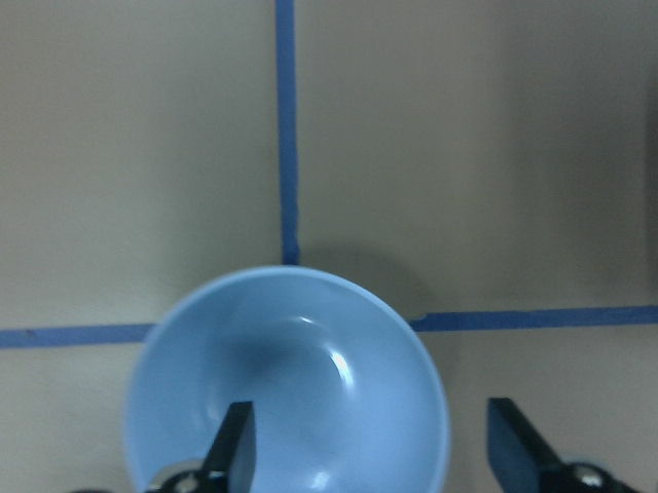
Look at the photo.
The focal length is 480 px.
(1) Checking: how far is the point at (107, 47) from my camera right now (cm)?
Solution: 24.6 cm
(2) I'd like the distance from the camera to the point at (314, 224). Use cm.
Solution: 25.0 cm
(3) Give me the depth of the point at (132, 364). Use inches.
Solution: 9.8 in
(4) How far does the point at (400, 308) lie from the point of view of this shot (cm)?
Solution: 25.2 cm
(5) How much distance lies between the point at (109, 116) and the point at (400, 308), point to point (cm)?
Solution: 18.1 cm
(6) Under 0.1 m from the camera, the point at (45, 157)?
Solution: no
